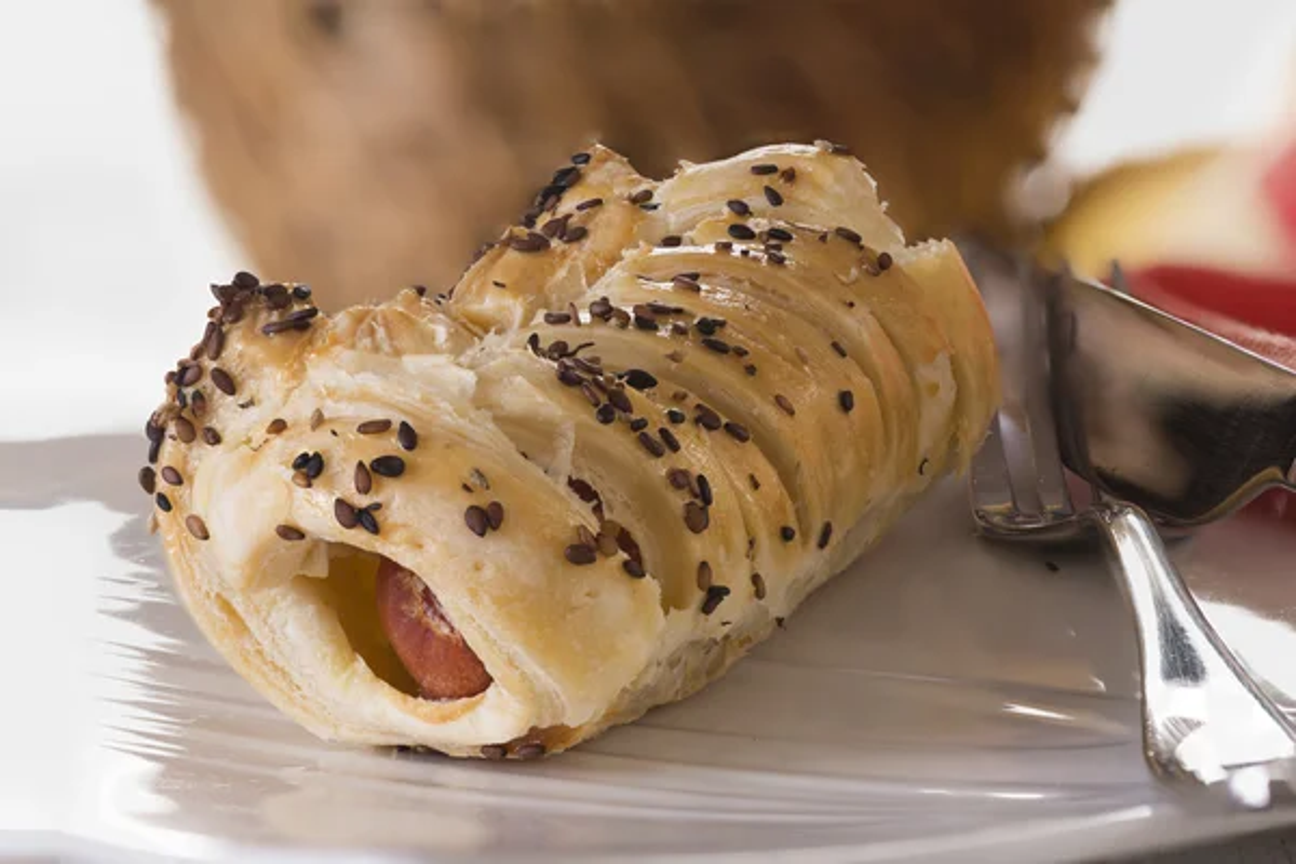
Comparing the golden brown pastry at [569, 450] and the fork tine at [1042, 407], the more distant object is the fork tine.
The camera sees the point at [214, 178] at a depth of 37.2 centimeters.
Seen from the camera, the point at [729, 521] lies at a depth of 25.6 centimeters.
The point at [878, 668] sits 27.1 centimeters from the camera.
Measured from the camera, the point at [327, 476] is 24.1 centimeters away.
